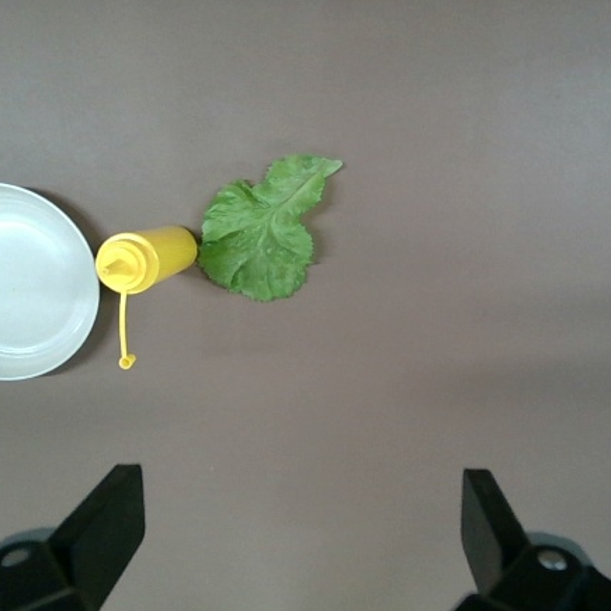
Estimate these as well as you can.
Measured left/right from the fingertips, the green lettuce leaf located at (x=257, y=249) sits 7.0 cm to the left.
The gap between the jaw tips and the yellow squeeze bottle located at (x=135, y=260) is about 28.9 cm.
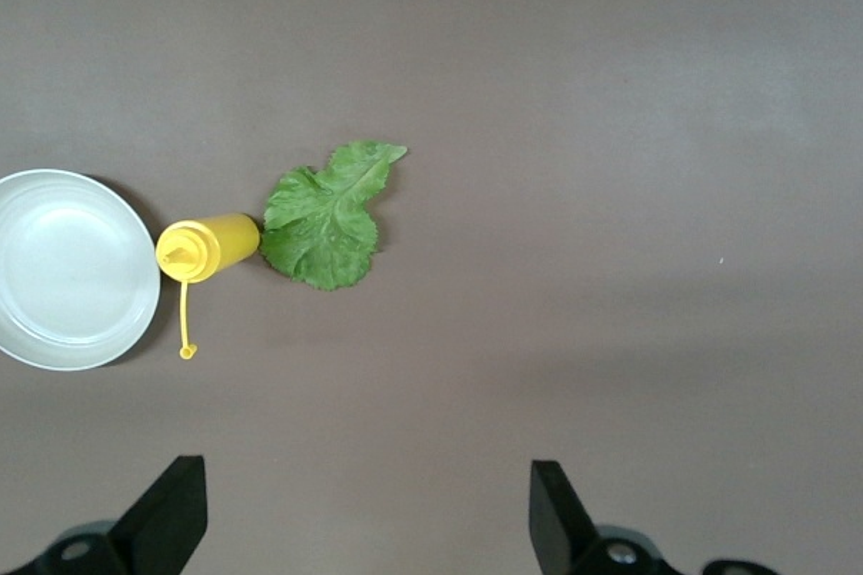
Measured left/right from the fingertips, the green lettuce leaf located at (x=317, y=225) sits 7.4 cm to the left.
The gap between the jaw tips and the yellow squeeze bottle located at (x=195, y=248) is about 29.0 cm.
